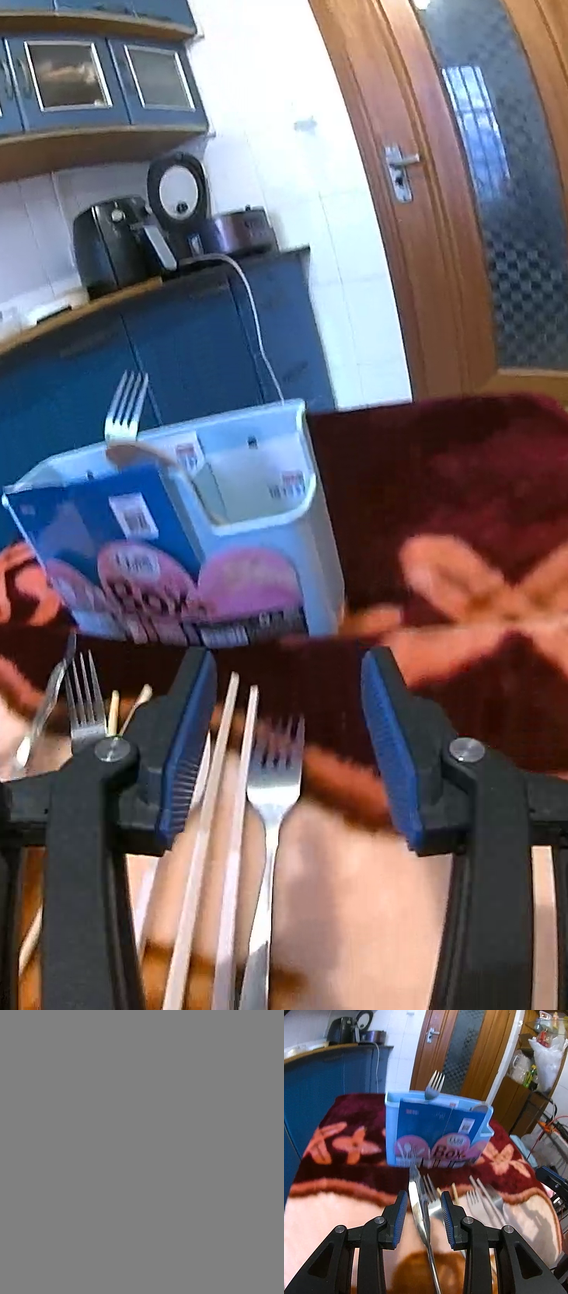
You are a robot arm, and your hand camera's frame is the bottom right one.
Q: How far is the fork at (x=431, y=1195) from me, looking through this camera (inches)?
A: 7
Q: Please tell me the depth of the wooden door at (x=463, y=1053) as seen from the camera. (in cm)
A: 107
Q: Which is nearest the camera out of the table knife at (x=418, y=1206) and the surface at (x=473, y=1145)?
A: table knife at (x=418, y=1206)
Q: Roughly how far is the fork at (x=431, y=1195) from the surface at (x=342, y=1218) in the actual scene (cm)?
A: 13
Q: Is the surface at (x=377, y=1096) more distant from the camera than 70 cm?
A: no
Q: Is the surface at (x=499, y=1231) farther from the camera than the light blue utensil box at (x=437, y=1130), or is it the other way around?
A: light blue utensil box at (x=437, y=1130)
